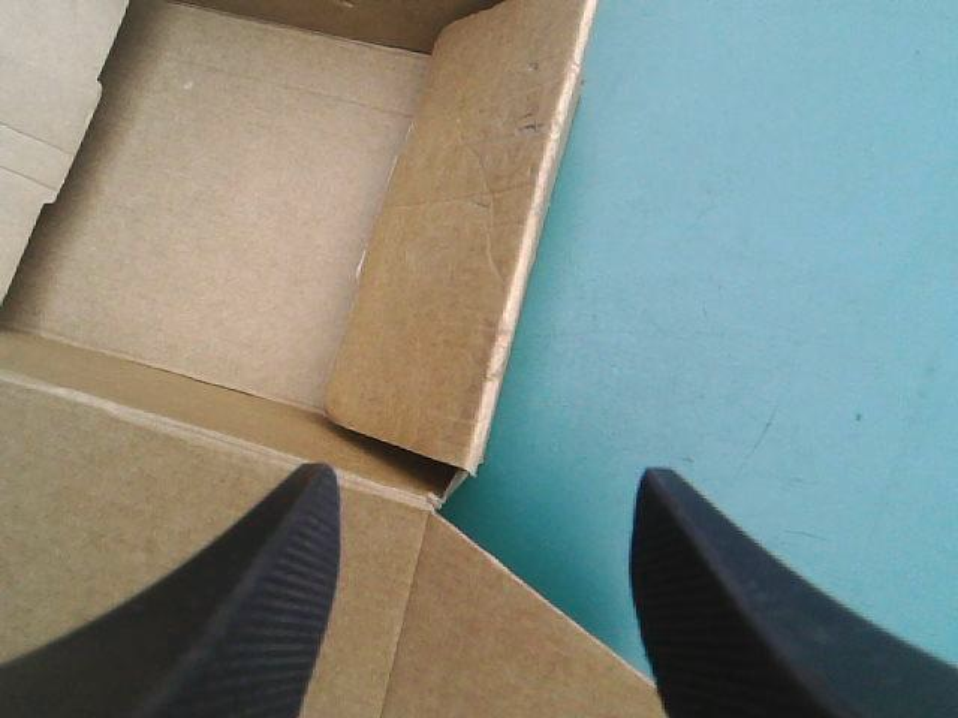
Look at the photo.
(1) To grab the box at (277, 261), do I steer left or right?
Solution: left
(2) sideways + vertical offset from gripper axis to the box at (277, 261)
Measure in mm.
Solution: left 94 millimeters / down 20 millimeters
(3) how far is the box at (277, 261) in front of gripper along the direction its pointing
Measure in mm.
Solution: 227 millimeters
